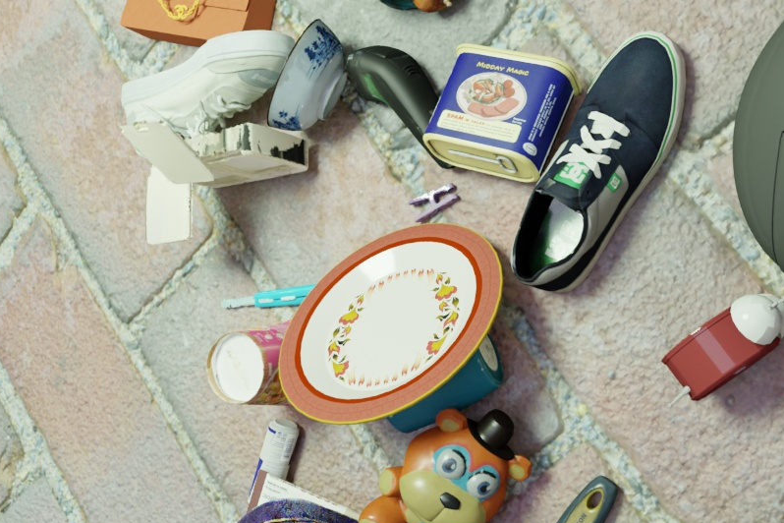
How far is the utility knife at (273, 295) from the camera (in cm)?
95.4
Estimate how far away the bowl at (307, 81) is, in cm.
87.6
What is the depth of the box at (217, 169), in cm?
87.9
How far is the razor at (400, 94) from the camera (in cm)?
85.9
